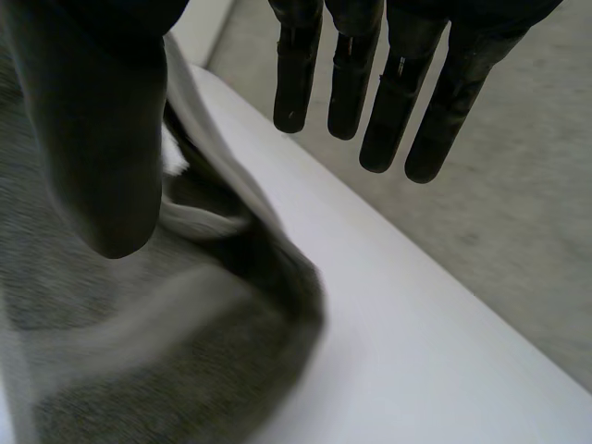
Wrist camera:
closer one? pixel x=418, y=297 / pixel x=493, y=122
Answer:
pixel x=418, y=297
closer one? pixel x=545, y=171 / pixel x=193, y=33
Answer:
pixel x=545, y=171
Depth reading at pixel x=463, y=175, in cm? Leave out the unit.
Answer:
63.8
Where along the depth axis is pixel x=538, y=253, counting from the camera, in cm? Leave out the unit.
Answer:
58.1
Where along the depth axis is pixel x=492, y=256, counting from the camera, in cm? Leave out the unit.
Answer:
61.9
